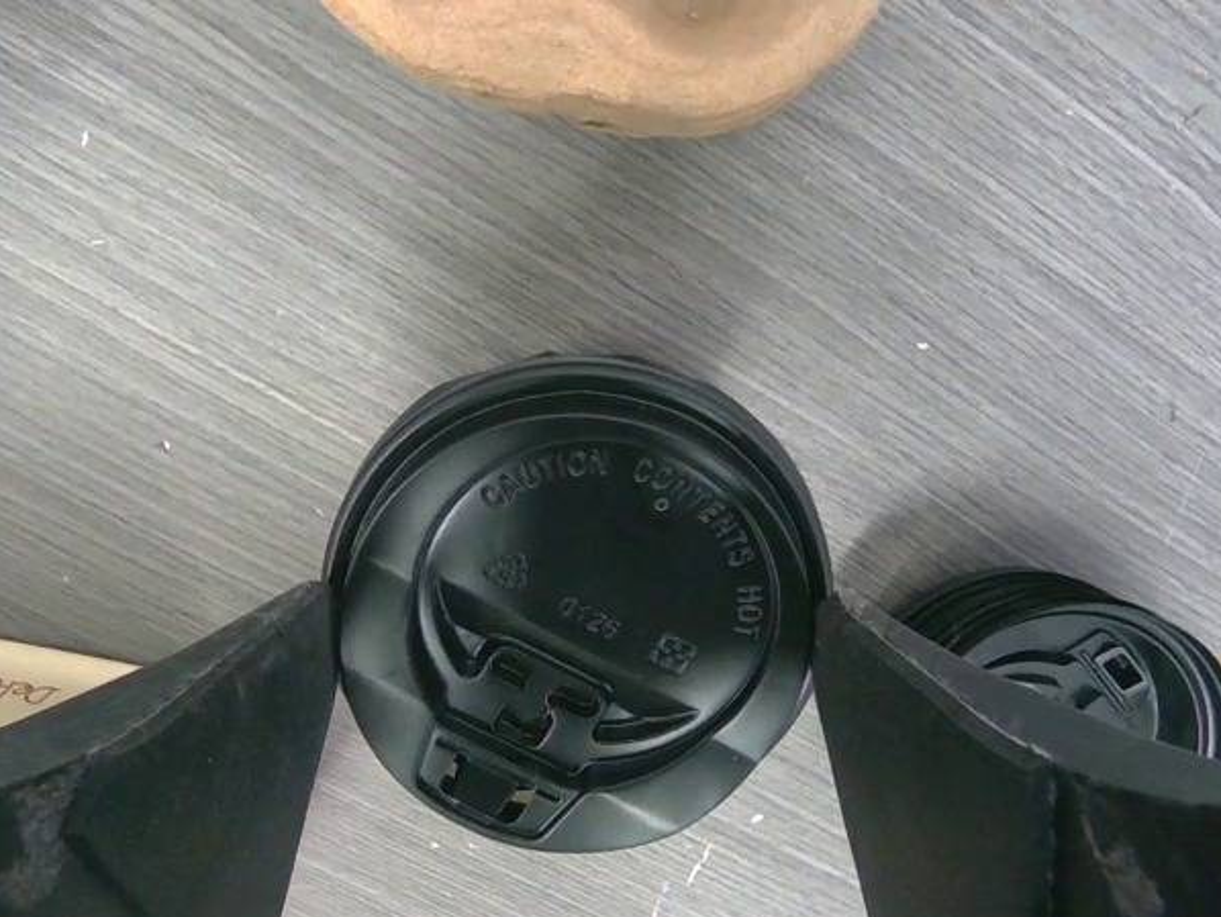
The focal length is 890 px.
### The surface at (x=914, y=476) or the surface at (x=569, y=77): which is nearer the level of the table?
surface at (x=914, y=476)

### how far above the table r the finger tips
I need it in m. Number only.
0.10

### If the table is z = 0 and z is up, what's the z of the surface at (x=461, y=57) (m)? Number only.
0.07

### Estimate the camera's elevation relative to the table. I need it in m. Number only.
0.23

